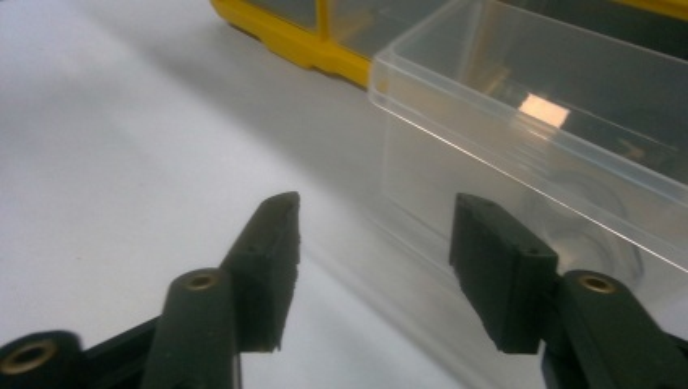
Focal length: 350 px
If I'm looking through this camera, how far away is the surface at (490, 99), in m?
0.10
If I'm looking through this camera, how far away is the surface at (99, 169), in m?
0.23
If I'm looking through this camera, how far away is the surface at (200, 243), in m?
0.19
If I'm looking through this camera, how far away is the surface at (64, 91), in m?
0.28
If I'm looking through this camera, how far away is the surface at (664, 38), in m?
0.14
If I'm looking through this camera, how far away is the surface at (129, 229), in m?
0.20
